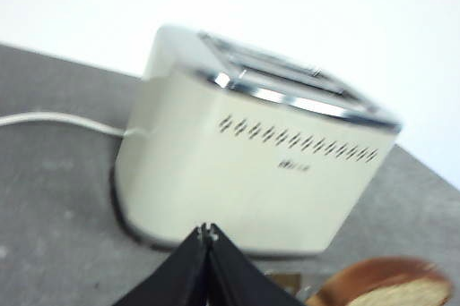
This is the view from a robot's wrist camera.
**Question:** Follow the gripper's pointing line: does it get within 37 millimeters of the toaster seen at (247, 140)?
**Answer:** No.

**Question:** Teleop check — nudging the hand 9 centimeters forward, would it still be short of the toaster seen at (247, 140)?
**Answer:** Yes.

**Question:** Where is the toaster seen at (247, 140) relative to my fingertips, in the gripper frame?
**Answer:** 32 millimeters right / 35 millimeters down / 211 millimeters forward.

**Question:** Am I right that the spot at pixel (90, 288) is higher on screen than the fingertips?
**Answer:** No.

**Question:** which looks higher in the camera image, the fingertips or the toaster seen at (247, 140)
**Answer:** The toaster seen at (247, 140).

